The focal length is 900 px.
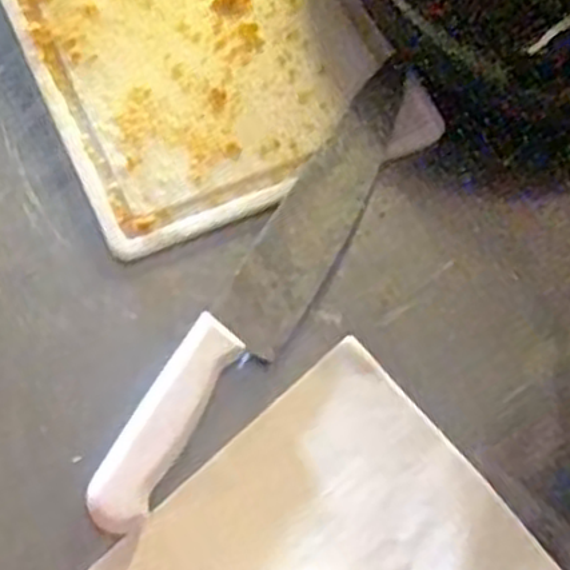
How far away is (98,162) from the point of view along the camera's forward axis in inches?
22.08

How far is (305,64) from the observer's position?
2.001 ft

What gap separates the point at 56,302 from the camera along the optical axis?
1.766 ft

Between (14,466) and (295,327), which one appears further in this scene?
(295,327)

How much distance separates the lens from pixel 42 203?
0.55 metres

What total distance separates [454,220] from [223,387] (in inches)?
7.62

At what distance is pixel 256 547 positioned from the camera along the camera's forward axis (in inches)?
20.25

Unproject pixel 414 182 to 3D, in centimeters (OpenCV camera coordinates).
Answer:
(8.5, -6.9, 60.8)

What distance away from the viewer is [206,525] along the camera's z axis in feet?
1.68

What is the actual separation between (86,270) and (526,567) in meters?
0.30

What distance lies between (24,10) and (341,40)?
0.716 ft

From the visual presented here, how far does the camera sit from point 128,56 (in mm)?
583

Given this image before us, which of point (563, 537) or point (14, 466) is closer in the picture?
point (14, 466)

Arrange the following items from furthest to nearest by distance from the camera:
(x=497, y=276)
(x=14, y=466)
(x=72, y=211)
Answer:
(x=497, y=276) → (x=72, y=211) → (x=14, y=466)

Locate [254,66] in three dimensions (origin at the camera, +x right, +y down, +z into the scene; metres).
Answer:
(-0.020, -0.148, 0.600)

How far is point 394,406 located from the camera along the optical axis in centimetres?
54.8

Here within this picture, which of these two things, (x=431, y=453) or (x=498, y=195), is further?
(x=498, y=195)

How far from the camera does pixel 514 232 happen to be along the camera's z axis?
62.0cm

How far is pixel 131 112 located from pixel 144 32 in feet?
0.20

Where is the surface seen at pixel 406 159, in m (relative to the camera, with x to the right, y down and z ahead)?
(0.080, -0.084, 0.608)

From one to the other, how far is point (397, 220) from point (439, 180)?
44 millimetres

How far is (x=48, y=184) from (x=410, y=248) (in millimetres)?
237

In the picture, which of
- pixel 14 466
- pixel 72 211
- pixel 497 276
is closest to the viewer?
pixel 14 466
